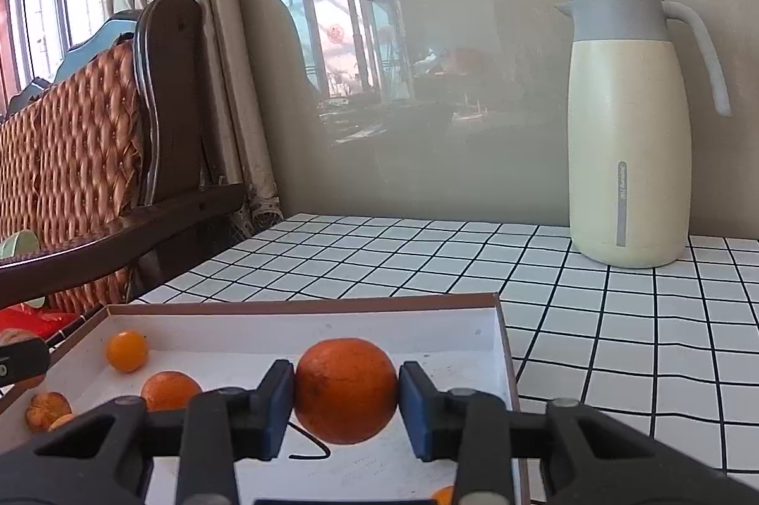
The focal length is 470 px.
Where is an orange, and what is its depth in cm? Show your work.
Pixel: (346, 379)
Endpoints: (346, 338), (346, 444)
Apparent size = 444 - 338 = 106 px
Physical size ~ 3.2 cm
Distance = focal length * physical size / apparent size = 470 * 3.2 / 106 = 14.2 cm
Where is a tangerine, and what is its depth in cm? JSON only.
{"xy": [170, 388], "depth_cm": 27.0}
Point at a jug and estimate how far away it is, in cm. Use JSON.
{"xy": [630, 132], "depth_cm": 35.3}
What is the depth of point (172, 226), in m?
0.626
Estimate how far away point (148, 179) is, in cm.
66.4
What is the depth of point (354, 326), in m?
0.335
